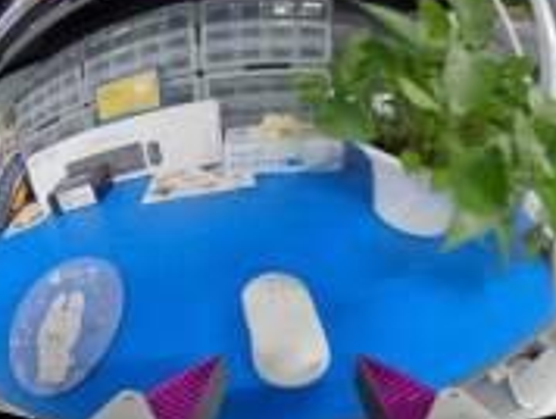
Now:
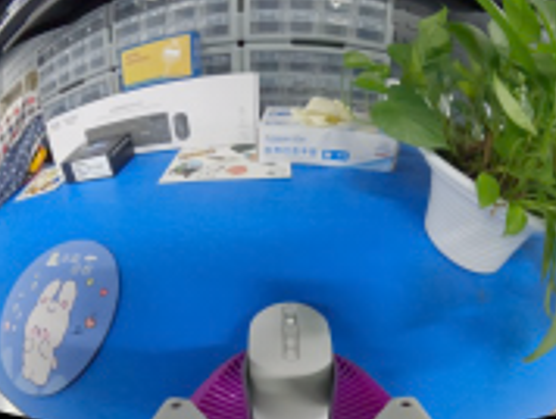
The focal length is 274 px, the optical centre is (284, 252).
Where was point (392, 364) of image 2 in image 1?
[360, 310]
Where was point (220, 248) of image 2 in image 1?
[205, 247]
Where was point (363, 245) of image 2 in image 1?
[323, 229]
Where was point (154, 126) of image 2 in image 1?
[130, 155]
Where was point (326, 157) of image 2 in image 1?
[283, 165]
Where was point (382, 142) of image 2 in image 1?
[330, 145]
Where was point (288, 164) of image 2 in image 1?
[251, 175]
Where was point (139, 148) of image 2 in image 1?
[117, 177]
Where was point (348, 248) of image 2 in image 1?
[310, 233]
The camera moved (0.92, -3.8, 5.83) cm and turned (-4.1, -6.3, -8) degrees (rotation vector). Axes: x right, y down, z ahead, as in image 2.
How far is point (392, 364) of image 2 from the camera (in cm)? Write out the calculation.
Match in image 1: (360, 310)
Lens distortion: too large to triangulate
Depth by eye ≈ 19.2 cm
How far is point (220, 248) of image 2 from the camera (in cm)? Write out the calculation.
Match in image 1: (205, 247)
Lens distortion: small
Corrected for the turn = (205, 247) rotated by (4.1, 6.3, 8) degrees = (239, 219)
Disparity in y = 219 - 248 = -29 px
Pixels from centre = 219 - 252 = -33 px
Depth = (focal length × move down - pixels from centre × move ahead) / disparity = (274 × (-3.8) - (-33) × 5.83) / (-29) = (-1041.2 - (-192.39)) / (-29) = -848.81 / (-29) = 29.3 cm
